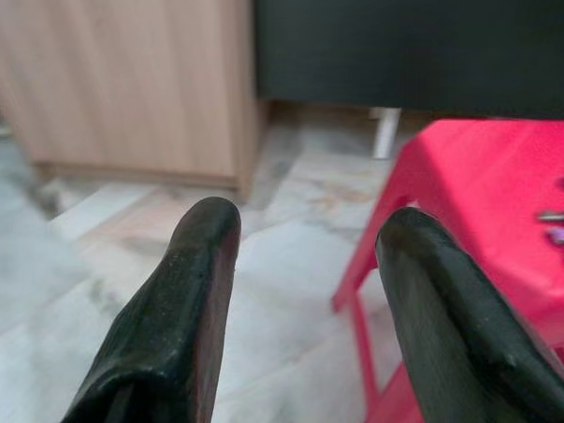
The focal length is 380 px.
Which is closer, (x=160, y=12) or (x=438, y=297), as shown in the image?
(x=438, y=297)

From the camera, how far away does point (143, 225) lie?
2.957 feet

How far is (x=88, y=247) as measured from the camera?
85.0 centimetres

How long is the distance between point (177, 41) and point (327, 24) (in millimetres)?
324

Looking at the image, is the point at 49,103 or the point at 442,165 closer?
the point at 442,165

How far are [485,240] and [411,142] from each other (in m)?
0.18

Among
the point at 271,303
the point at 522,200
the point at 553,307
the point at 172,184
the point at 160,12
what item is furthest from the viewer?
the point at 172,184

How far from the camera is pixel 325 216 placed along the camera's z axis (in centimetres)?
94.3

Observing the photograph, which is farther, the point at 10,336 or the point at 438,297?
the point at 10,336

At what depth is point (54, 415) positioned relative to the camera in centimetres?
61.1

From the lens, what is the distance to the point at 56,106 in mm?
823

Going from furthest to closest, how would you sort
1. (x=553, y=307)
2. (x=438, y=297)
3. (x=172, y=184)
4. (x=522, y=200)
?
(x=172, y=184), (x=522, y=200), (x=553, y=307), (x=438, y=297)

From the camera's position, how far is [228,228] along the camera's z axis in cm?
9.1

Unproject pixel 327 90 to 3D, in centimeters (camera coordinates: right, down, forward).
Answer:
(10.8, -28.6, 90.0)

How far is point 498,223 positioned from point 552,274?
2.25 inches

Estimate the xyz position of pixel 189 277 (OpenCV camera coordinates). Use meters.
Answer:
(-0.016, 0.011, 0.065)

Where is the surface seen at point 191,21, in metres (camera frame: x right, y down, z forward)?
(-0.159, -0.331, 0.664)

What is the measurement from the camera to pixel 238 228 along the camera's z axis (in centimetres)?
10.2

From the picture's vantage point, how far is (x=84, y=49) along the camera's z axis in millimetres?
728

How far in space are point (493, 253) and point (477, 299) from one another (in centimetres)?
27.0

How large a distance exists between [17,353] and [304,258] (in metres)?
0.57

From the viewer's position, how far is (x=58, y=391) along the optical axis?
638 millimetres

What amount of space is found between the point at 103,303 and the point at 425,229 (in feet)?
2.63
